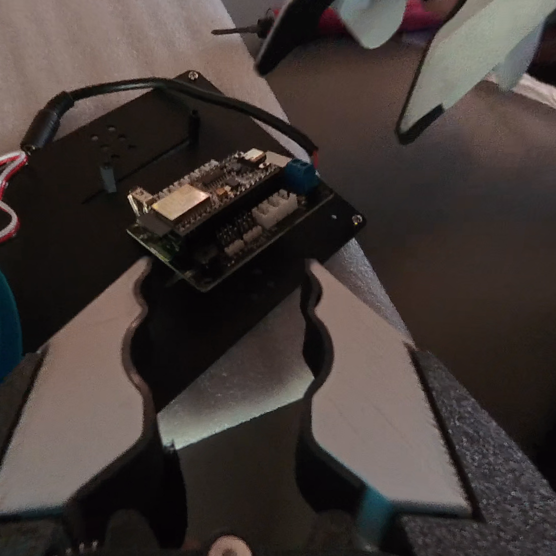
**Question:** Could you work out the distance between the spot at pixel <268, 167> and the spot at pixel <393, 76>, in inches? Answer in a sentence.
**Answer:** A straight line from the spot at pixel <268, 167> to the spot at pixel <393, 76> would be 6 in long.

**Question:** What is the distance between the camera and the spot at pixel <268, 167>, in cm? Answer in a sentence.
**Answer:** Relative to the camera, the spot at pixel <268, 167> sits at a depth of 17 cm.

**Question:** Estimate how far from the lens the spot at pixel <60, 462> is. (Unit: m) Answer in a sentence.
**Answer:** The spot at pixel <60, 462> has a depth from the camera of 0.06 m.

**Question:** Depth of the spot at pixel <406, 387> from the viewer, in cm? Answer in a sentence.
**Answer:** The spot at pixel <406, 387> appears at a camera distance of 8 cm.

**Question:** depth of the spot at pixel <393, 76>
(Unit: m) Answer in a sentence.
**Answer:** The spot at pixel <393, 76> has a depth from the camera of 0.28 m.

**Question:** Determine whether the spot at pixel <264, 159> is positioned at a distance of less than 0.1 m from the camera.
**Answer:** nope

